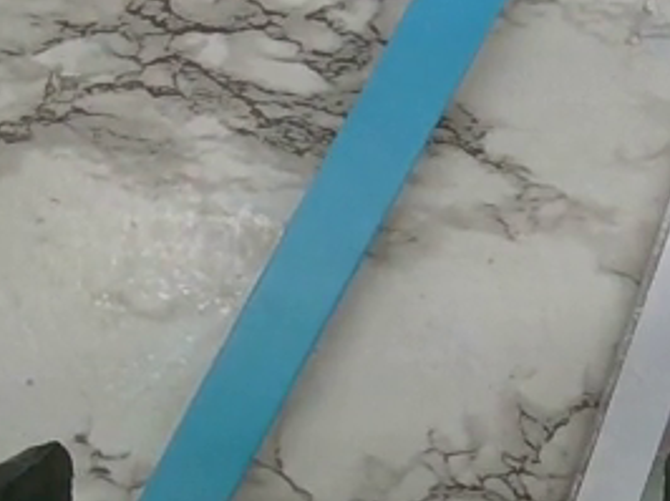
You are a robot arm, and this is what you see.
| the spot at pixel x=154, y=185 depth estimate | 27 cm. |
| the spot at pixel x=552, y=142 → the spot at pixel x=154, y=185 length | 11 cm. |
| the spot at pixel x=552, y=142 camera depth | 26 cm. |
